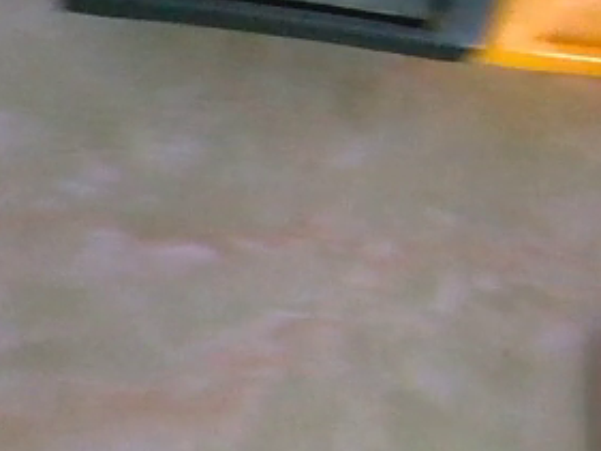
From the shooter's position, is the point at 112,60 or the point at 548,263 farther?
the point at 548,263

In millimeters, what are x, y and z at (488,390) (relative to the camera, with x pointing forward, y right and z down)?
(257, 56, 50)

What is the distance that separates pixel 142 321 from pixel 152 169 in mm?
45

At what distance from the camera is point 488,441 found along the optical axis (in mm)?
253

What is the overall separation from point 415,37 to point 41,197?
11.5cm

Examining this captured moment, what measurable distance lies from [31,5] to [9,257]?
7.7 centimetres

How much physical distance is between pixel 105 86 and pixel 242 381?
0.312 ft

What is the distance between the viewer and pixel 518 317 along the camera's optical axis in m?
0.27

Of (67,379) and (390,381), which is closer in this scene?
(67,379)

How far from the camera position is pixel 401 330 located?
9.99 inches

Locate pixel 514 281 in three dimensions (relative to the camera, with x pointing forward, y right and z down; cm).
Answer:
(27.0, 6.7, 1.8)

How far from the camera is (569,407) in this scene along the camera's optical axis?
0.865 feet

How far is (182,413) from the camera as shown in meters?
0.23

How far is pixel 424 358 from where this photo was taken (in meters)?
0.25

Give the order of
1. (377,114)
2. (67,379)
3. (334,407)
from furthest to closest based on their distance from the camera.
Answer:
(377,114) → (334,407) → (67,379)

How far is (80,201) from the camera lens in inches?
9.25

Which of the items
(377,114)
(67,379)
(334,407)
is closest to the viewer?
(67,379)

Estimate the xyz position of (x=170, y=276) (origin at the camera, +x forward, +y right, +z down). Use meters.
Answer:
(0.237, -0.037, 0.015)

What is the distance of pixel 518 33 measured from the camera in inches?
9.79

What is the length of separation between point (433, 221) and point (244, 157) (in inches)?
2.46

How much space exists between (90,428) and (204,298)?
0.158 ft

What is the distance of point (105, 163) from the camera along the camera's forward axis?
240mm

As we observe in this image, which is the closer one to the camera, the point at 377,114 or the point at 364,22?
the point at 364,22
